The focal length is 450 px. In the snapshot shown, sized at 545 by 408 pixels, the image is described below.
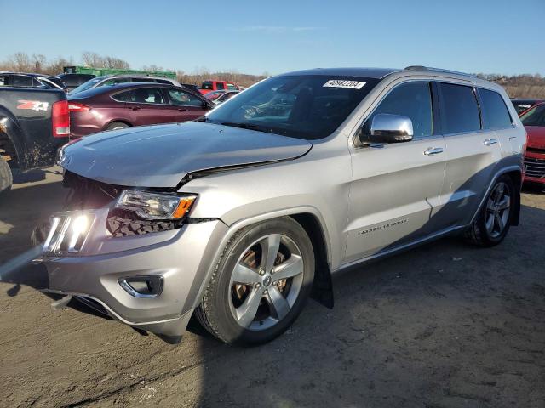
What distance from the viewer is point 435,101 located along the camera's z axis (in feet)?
13.2

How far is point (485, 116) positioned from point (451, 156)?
1029 millimetres

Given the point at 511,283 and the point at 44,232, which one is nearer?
the point at 44,232

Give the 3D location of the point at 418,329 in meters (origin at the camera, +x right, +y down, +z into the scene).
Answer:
(1.06, 0.91, 3.27)

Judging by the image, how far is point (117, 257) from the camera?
231cm

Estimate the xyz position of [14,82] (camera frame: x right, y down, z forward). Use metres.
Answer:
(-8.95, -4.22, 15.64)

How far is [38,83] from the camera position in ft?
51.9

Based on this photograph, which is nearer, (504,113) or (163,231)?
(163,231)

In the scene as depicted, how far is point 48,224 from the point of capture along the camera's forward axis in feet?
8.85

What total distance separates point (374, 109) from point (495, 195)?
93.1 inches

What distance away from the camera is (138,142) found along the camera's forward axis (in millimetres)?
2910

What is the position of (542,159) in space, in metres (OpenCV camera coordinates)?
(4.86, -0.81, 8.12)

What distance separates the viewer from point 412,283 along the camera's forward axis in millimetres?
4035

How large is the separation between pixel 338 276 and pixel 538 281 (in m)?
2.24

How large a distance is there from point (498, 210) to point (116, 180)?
428 cm

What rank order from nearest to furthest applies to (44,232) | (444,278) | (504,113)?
(44,232) < (444,278) < (504,113)

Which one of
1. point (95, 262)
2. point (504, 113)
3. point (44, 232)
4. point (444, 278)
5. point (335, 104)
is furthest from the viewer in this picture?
point (504, 113)

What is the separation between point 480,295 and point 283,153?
2.30 metres

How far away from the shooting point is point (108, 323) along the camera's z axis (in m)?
3.12

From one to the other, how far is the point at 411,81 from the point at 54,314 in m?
3.34

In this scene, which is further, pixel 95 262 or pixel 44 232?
pixel 44 232

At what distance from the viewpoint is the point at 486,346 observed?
10.2 ft

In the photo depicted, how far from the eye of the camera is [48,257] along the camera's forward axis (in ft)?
8.29
